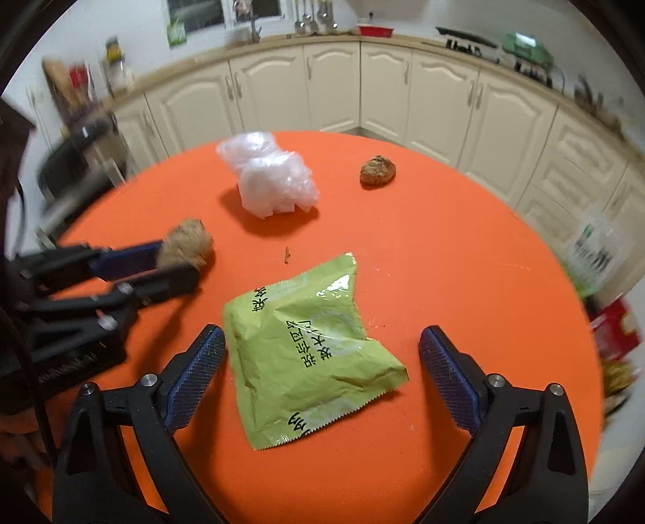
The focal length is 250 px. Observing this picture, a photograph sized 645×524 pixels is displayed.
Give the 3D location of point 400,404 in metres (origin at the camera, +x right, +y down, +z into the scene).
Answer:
(0.036, 0.063, 0.093)

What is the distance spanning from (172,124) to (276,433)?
49.03 inches

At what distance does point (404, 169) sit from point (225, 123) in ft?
3.860

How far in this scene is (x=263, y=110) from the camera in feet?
3.666

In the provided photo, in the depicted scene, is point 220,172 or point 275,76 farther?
point 275,76

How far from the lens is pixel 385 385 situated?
92mm

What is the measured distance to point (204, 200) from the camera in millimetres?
190

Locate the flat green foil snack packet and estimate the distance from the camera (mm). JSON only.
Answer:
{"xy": [306, 347], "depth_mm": 99}

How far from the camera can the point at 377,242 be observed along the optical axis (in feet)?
0.489

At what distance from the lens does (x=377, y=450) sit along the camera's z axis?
81mm

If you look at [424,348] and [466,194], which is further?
[466,194]

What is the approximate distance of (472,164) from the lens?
1045 millimetres

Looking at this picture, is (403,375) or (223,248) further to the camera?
(223,248)

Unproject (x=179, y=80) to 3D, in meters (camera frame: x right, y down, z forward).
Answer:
(-0.618, -0.795, 0.748)

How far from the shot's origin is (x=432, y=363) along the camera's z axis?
0.093m

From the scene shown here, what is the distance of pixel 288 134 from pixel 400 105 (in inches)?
51.84

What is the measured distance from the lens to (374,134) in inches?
59.32
